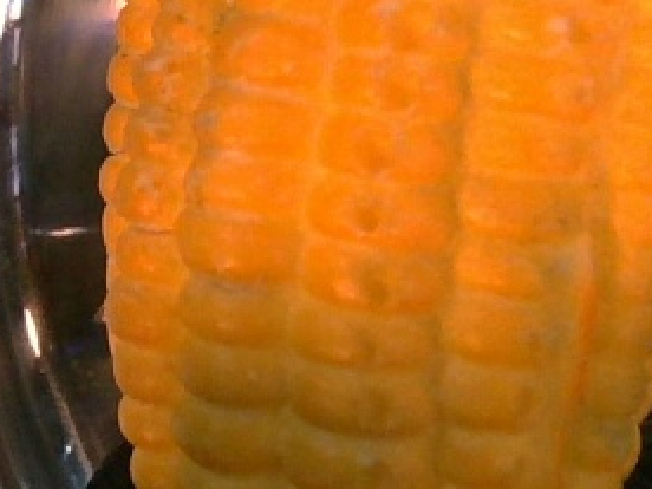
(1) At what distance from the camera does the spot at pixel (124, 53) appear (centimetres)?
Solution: Roughly 6.9 cm from the viewpoint.
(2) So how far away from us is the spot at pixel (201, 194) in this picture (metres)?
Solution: That's 0.061 m.
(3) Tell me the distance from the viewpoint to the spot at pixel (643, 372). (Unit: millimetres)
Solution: It's 65 mm away.
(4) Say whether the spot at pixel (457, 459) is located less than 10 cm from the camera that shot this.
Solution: Yes
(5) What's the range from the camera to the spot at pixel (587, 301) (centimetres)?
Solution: 6.2 cm, roughly.
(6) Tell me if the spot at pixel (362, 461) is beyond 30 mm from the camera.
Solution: Yes
